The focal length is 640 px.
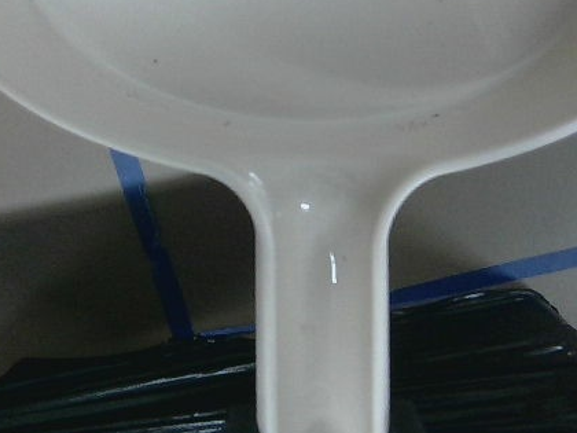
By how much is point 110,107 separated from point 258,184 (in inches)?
2.16

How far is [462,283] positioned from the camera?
0.28 meters

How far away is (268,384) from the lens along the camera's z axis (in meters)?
0.14

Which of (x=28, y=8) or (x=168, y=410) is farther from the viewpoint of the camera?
(x=168, y=410)

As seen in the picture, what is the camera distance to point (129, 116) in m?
0.17

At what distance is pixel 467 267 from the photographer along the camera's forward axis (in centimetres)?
27.7

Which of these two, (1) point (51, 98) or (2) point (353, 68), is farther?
(2) point (353, 68)

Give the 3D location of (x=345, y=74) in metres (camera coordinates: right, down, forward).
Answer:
(0.018, -0.044, 0.199)

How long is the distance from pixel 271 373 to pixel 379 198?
0.05 m

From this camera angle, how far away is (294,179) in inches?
5.77

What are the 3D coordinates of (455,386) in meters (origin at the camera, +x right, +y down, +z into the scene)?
(0.058, 0.059, 0.224)

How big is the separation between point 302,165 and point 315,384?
0.05 meters

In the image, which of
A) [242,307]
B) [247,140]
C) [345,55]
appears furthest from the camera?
[242,307]

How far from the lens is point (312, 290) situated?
143mm

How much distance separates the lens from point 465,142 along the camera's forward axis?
0.542 ft

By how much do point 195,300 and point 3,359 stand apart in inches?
3.60

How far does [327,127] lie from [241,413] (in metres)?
0.09

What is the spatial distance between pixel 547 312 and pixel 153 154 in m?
0.18

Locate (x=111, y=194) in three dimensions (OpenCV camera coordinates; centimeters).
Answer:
(-7.1, -0.9, 25.5)

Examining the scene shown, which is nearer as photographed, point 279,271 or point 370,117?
point 279,271

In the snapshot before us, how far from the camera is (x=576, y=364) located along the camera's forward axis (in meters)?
0.22

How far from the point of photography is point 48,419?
246mm

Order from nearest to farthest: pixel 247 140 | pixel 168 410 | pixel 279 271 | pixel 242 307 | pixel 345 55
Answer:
pixel 279 271, pixel 247 140, pixel 345 55, pixel 168 410, pixel 242 307
